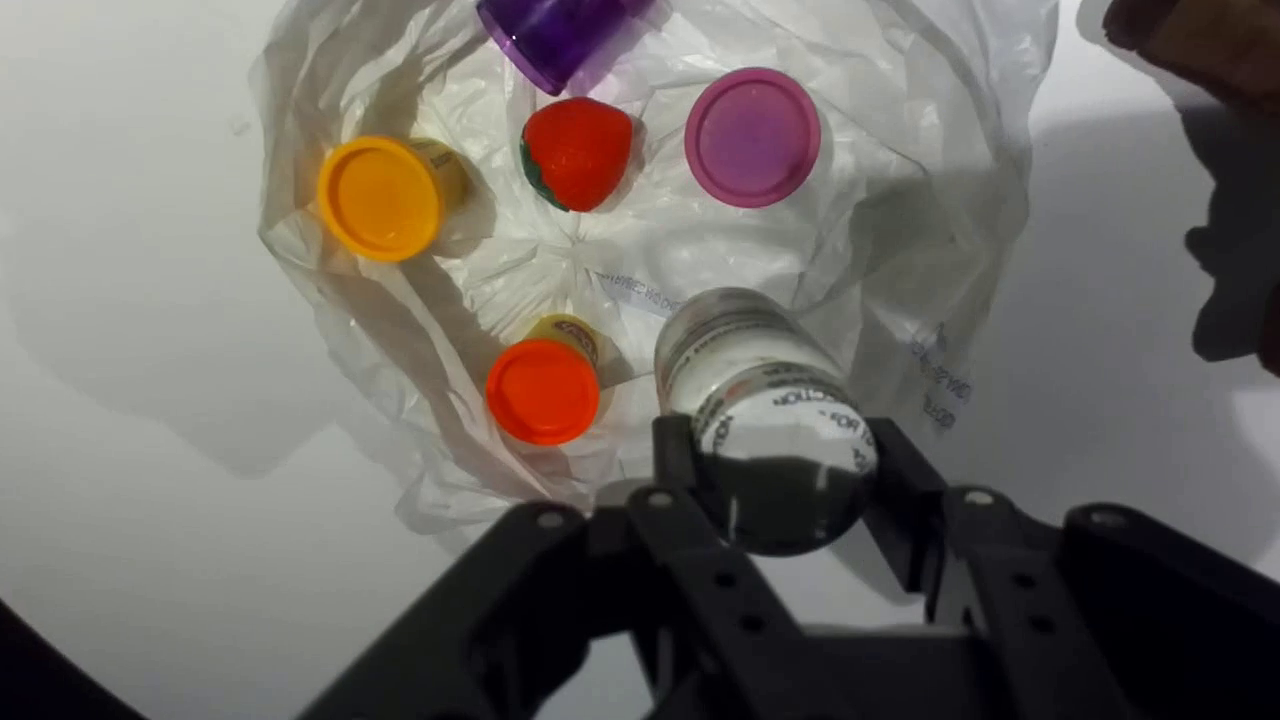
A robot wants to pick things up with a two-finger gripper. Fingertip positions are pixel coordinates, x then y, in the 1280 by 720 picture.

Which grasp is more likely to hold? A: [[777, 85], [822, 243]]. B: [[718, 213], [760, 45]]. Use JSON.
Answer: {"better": "B", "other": "finger_hits_object"}

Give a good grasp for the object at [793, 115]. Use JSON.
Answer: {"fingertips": [[674, 183], [828, 84]]}

